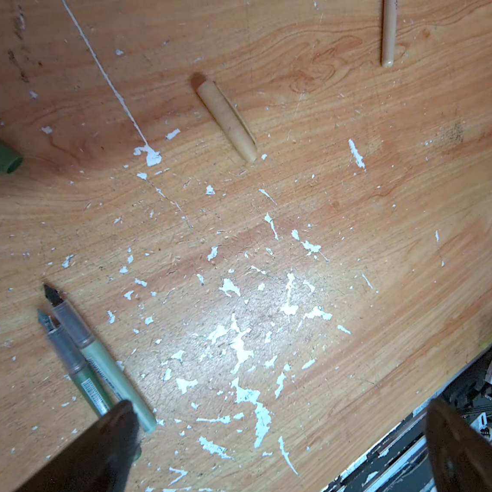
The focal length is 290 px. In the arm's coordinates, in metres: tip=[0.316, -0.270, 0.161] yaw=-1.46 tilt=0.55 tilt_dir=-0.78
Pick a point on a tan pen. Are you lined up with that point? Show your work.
Tan pen: at (387, 44)
Spot straight below the gripper: (195, 297)
Gap right in the image ≈ 0.173 m
Gap up in the image ≈ 0.197 m
Image right, in the arm's axes = (cos(yaw), sin(yaw)) = (cos(-1.46), sin(-1.46)) = (0.111, -0.994)
Image up, in the arm's axes = (-sin(yaw), cos(yaw)) = (0.994, 0.111)
Move = gap right · image right + gap up · image up = 0.173 · (0.111, -0.994) + 0.197 · (0.994, 0.111) = (0.215, -0.150) m
Target = tip + move = (0.316, -0.270) + (0.215, -0.150) = (0.531, -0.420) m
Distance to move = √(0.215² + (-0.150)²) = 0.262 m
Lined up (within 0.02 m)? 0.262 ≥ 0.02, so no
